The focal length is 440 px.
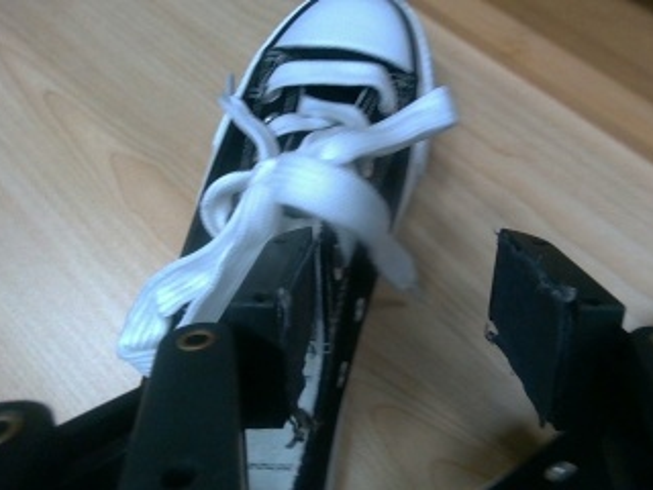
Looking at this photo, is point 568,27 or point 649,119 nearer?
point 649,119

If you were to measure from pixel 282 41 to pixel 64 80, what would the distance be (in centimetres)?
13.8

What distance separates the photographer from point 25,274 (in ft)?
0.687

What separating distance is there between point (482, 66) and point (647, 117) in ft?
0.274

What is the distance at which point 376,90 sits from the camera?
0.165m

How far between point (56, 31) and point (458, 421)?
295 millimetres

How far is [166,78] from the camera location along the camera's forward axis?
0.244 metres

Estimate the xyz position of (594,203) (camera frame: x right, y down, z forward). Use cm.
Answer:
(12.5, -1.9, 19.6)

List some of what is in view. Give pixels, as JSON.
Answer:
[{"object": "black-and-white sneaker", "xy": [311, 154]}]

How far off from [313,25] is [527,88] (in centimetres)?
11.6

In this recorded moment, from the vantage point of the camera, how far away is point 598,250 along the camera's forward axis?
0.188 metres

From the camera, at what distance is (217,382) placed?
6.2 cm

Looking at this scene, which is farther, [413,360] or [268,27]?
[268,27]

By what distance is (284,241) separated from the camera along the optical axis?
9.2 cm

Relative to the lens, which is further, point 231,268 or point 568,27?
point 568,27

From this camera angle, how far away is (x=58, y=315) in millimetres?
201

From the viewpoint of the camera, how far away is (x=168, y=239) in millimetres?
209

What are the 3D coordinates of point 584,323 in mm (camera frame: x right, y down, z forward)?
(43, 13, 70)
